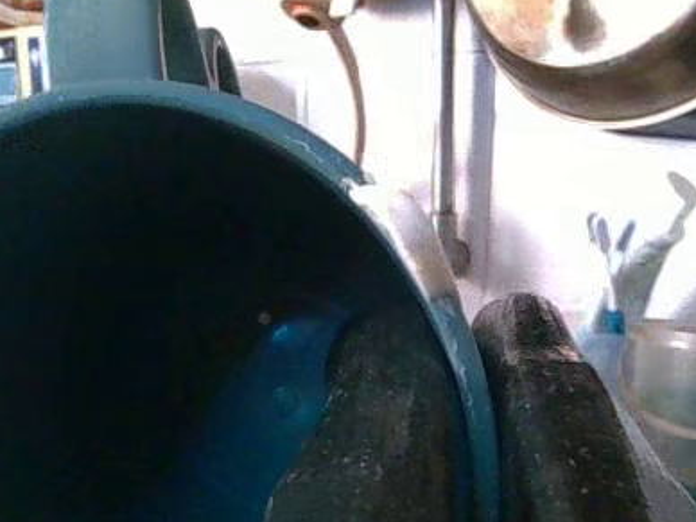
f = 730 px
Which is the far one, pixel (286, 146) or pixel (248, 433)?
Pixel (248, 433).
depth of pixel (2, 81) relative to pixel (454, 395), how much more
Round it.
57 cm.
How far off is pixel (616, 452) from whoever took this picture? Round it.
6 cm.
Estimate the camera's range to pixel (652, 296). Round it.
49 cm.
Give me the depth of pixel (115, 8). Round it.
10 cm.
